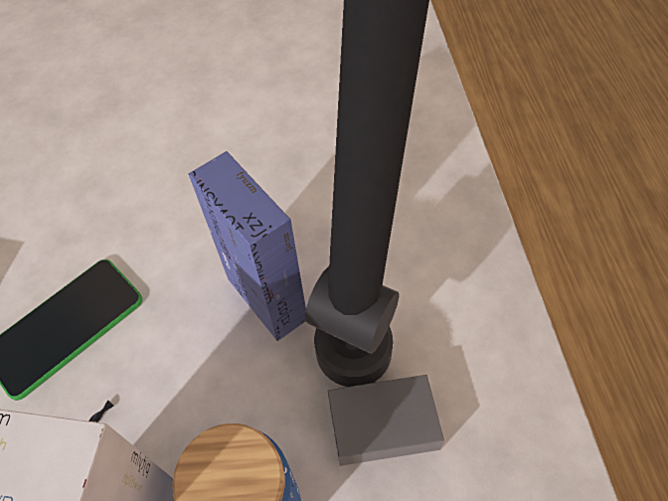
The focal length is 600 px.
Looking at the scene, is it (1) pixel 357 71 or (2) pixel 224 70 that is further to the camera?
(2) pixel 224 70

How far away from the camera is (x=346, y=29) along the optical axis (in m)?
0.305

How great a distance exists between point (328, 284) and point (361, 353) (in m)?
0.087

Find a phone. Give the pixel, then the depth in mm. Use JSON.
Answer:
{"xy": [60, 329], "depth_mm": 594}

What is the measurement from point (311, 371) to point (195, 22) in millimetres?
560

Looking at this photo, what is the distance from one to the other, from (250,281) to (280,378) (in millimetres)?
106

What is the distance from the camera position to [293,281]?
0.524 meters

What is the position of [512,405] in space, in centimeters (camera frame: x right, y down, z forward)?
(15.8, 13.8, 54.7)

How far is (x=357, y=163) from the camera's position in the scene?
357mm

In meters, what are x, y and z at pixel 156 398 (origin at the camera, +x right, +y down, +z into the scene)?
(-0.168, 0.140, 0.561)

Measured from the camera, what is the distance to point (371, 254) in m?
0.419

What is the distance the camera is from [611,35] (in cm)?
182.2

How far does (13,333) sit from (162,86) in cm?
37.4

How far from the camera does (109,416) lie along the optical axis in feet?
1.815

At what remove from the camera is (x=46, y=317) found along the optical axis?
0.602 metres

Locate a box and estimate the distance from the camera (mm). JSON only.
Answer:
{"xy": [251, 243], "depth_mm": 442}

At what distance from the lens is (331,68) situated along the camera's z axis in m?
0.795
